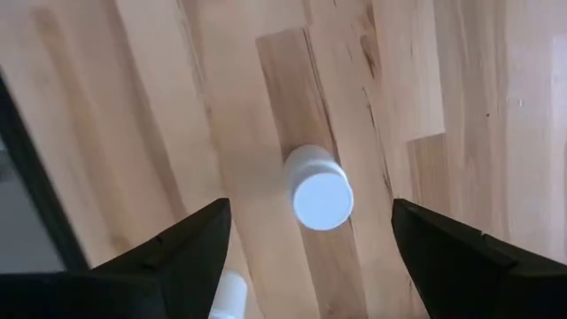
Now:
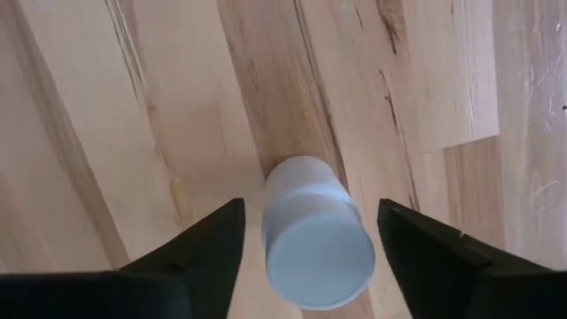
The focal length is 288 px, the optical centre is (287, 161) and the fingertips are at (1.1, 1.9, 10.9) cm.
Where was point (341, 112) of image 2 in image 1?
[337, 116]
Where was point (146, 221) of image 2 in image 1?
[200, 186]
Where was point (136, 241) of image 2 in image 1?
[192, 200]
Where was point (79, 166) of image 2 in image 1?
[157, 149]
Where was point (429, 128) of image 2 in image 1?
[396, 127]
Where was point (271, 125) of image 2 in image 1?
[289, 123]
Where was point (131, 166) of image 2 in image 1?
[192, 149]
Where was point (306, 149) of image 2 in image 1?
[312, 140]
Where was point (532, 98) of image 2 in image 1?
[466, 109]
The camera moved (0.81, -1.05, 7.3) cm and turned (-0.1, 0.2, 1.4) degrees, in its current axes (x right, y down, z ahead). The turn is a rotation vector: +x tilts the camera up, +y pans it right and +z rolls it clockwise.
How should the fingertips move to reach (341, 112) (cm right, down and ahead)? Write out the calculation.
Match in image 1: (337, 116)
Lens distortion: small
Corrected for the turn = (337, 116) rotated by (0.1, -0.2, -1.4) degrees = (335, 114)
Shift in x = 335 - 341 = -6 px, too small to triangulate
Estimated depth: about 15.1 cm
Right of the camera = (x - centre x) * depth / focal length = (341 - 287) * 15.1 / 288 = 2.8 cm
Down from the camera = (y - centre y) * depth / focal length = (112 - 161) * 15.1 / 288 = -2.6 cm
From the fingertips = (right, down, depth) - fingertips = (2.8, -2.6, 15.1) - (1.1, 1.9, 10.9) = (1.7, -4.5, 4.2) cm
Between the fingers? no
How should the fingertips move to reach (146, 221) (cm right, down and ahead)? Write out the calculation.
Match in image 1: (200, 186)
Lens distortion: small
Corrected for the turn = (200, 186) rotated by (0.1, -0.2, -1.4) degrees = (200, 188)
Shift in x = 200 - 146 = 54 px
Pixels from centre = 200 - 287 = -87 px
Depth = (focal length * move right - pixels from centre * move ahead) / shift = (288 * 0.81 - (-87) * 7.3) / 54 = (233.28 - (-635.1)) / 54 = 868.38 / 54 = 16.1 cm
Right of the camera = (x - centre x) * depth / focal length = (146 - 287) * 16.1 / 288 = -7.9 cm
Down from the camera = (y - centre y) * depth / focal length = (221 - 161) * 16.1 / 288 = 3.4 cm
From the fingertips = (right, down, depth) - fingertips = (-7.9, 3.4, 16.1) - (1.1, 1.9, 10.9) = (-9.0, 1.5, 5.2) cm
Between the fingers? no
